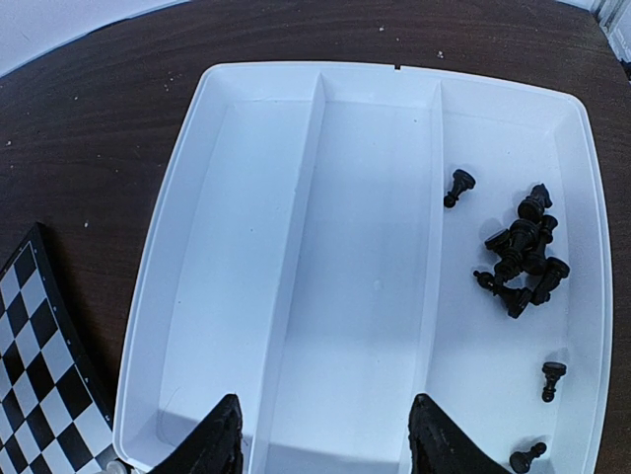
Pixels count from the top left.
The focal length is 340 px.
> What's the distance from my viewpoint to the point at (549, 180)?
Approx. 196 mm
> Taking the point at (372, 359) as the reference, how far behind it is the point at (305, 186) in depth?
Approx. 29 mm
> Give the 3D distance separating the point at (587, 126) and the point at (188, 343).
Approx. 298 mm
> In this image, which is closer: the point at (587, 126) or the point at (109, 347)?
The point at (587, 126)
